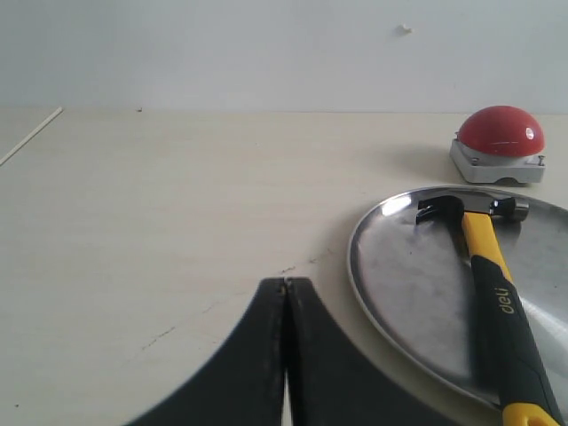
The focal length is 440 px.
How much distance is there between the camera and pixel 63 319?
336mm

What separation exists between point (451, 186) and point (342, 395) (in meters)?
0.430

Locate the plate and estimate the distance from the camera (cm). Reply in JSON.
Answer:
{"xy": [399, 275], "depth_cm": 37.4}

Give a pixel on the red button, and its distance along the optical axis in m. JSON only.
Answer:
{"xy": [500, 131], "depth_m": 0.480}

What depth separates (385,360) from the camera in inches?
12.02

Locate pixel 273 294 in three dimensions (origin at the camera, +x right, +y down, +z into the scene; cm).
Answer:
(-0.2, 2.4, 10.3)

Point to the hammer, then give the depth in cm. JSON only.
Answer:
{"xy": [497, 293], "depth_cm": 31.4}

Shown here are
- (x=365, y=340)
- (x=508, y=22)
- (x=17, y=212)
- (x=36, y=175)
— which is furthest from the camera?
(x=508, y=22)

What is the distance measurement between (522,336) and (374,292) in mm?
110

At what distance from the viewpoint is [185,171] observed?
20.63 inches

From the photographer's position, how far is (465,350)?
312mm

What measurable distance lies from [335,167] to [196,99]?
264 mm

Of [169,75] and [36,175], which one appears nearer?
[36,175]

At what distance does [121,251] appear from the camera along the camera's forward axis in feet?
1.318

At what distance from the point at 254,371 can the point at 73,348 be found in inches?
11.50

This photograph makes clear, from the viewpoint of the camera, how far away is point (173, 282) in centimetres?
36.8

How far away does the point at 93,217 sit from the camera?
44.5cm

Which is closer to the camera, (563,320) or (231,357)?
(231,357)

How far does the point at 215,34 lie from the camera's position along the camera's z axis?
0.607 metres

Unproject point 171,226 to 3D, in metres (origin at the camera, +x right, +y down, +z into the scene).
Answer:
(-0.109, 0.033, 0.433)
